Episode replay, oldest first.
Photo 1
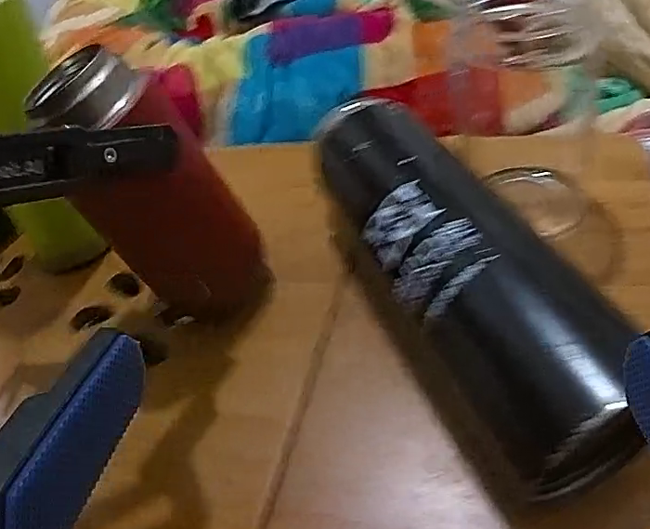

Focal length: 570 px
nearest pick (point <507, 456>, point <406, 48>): point <507, 456>
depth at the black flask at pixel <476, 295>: 181 mm
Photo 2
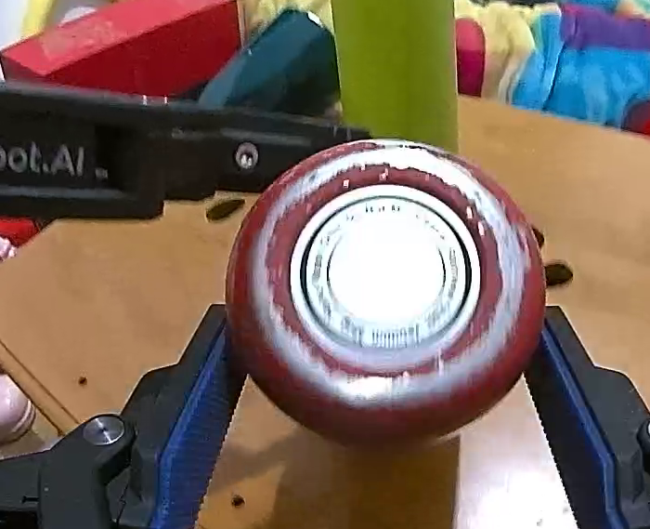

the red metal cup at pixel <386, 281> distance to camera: 96 mm
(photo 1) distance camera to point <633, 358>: 108 mm
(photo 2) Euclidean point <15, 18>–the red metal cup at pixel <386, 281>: 1432 mm
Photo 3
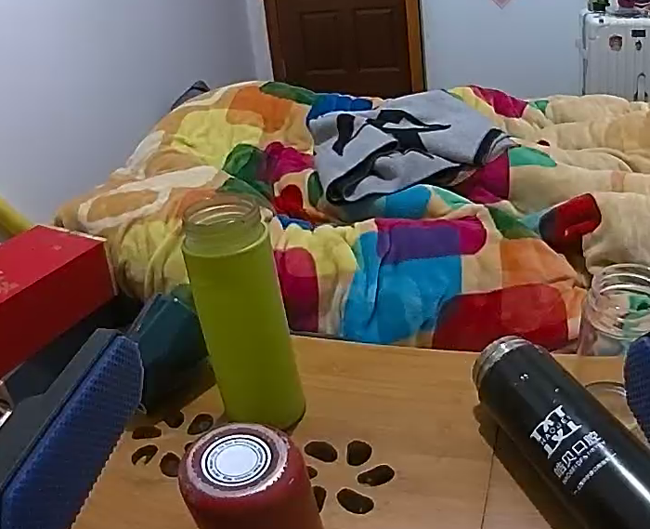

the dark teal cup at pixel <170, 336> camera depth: 472 mm
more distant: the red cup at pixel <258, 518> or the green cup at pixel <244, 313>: the green cup
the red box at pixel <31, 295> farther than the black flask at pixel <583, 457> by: 370 mm
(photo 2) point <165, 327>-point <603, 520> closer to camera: point <603, 520>
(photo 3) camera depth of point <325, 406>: 470 mm
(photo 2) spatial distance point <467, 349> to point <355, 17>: 212 mm
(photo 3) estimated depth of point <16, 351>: 666 mm
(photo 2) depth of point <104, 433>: 82 mm
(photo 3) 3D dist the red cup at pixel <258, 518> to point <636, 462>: 215 mm
